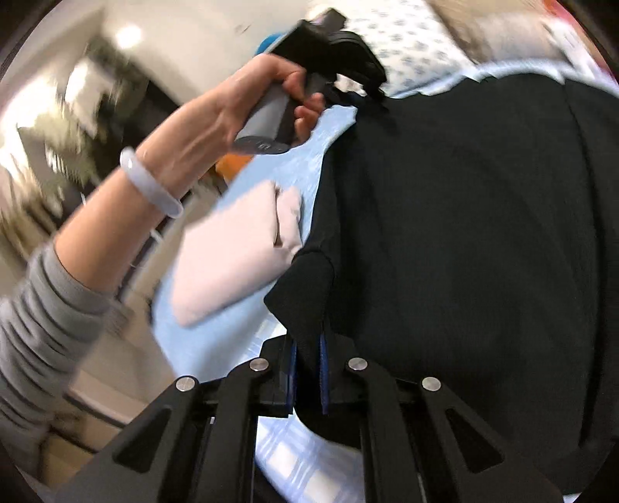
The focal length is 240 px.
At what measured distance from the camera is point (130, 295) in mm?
1939

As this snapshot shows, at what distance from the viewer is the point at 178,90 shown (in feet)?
3.658

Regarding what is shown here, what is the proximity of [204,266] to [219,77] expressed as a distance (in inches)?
56.89

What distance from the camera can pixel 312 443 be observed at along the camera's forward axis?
175 mm

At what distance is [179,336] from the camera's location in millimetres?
479

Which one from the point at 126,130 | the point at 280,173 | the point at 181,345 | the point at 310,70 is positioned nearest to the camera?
the point at 310,70

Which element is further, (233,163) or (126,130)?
(126,130)

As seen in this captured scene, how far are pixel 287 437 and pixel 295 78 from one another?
1.131ft

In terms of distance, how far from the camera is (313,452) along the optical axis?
0.551ft

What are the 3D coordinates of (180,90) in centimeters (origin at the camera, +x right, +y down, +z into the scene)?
(-85.5, -109.5, 111.3)

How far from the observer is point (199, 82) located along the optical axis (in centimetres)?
107.9

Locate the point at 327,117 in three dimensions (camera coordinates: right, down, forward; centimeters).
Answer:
(7.7, -58.2, 87.4)

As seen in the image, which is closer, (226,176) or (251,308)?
(251,308)

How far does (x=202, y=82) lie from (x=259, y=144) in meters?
1.510

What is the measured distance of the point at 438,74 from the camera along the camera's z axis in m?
0.487

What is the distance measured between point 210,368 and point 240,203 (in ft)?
1.177

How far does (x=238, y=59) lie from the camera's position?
45.88 inches

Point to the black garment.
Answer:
(464, 231)
